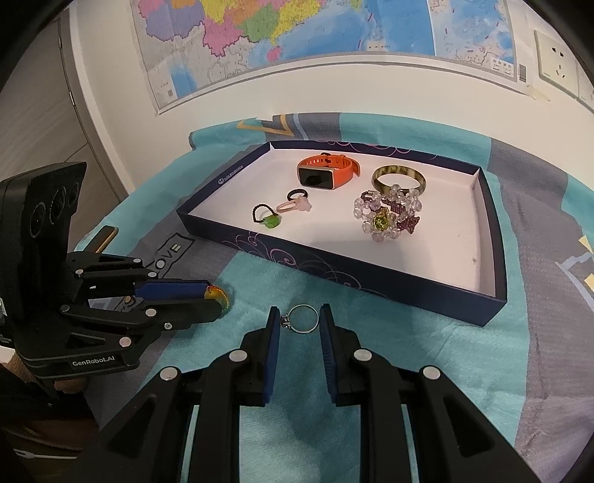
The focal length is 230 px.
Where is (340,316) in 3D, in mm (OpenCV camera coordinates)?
(28, 39, 145)

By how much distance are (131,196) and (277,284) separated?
0.446m

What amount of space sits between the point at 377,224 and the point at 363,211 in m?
0.027

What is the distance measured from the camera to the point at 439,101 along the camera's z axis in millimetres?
236

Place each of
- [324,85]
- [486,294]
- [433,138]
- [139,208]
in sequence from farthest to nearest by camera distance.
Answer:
1. [139,208]
2. [324,85]
3. [433,138]
4. [486,294]

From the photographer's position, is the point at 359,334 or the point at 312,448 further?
the point at 359,334

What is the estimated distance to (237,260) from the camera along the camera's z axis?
0.198 meters

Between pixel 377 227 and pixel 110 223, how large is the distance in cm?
46.8

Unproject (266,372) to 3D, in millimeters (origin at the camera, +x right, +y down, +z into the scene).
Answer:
(-11, 42, 75)

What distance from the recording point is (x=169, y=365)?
137 mm

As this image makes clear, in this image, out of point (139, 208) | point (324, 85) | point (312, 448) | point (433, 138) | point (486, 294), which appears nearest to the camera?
point (312, 448)

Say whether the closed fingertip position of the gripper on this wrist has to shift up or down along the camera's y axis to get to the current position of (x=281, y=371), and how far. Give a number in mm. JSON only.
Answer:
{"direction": "down", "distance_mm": 33}

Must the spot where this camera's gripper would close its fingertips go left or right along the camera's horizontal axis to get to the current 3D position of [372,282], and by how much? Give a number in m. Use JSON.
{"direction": "right", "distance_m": 0.046}

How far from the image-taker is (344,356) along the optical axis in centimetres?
8.1

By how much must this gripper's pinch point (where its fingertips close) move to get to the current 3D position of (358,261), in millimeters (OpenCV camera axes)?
(34, -34, 2)

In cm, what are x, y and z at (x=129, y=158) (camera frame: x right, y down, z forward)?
(-91.1, -53.4, 89.1)

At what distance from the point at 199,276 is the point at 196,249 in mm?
39

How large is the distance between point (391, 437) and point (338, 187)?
23.6 centimetres

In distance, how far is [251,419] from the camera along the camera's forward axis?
0.351 feet

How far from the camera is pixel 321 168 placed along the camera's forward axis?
0.229 metres

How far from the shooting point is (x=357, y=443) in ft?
0.289

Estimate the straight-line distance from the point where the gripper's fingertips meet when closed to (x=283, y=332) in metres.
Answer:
0.023

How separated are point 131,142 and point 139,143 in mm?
91

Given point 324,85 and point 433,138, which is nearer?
point 433,138

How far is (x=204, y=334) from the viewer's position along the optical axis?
0.152 m

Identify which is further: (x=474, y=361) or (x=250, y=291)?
(x=250, y=291)

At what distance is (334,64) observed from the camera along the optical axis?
27.4 centimetres
